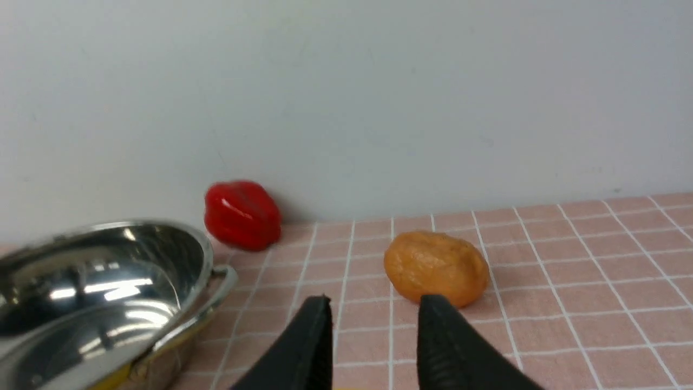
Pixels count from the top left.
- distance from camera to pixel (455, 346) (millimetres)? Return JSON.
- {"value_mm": 89}
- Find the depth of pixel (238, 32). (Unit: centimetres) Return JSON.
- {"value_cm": 53.6}
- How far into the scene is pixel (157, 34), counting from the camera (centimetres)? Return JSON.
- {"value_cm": 54.7}
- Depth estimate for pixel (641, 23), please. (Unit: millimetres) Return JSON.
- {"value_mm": 489}
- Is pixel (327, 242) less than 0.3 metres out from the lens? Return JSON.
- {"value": false}
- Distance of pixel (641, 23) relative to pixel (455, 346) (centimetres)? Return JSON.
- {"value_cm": 52.2}
